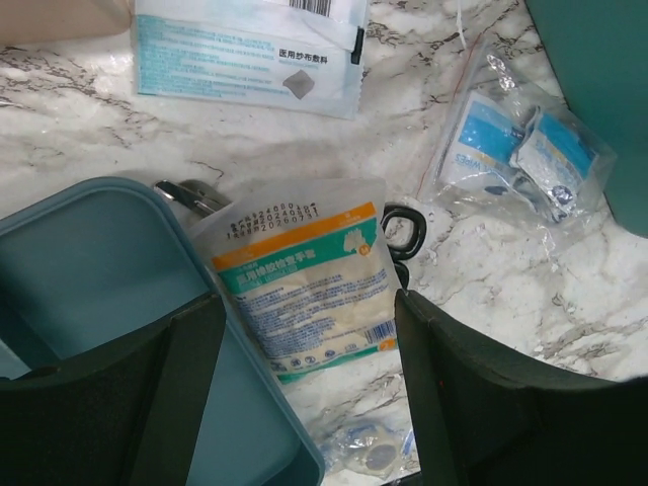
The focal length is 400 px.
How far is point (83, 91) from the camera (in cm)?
16.0
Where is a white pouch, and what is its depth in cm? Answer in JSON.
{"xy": [298, 252], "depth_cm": 18.5}
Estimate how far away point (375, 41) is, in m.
0.188
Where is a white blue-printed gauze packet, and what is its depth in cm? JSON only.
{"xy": [289, 55], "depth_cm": 17.6}
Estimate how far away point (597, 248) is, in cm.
28.3
